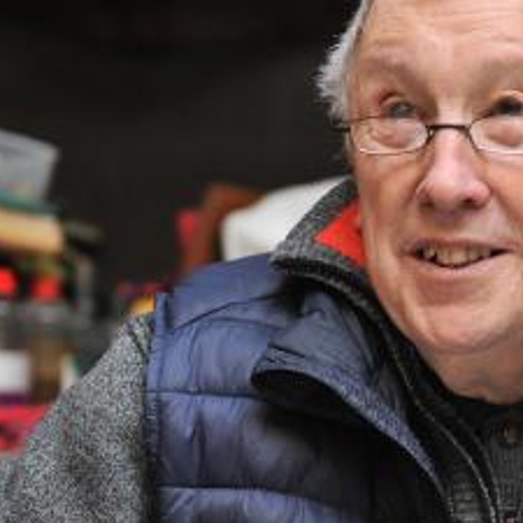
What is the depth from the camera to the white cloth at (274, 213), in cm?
299.0
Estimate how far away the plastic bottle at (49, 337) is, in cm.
350.9
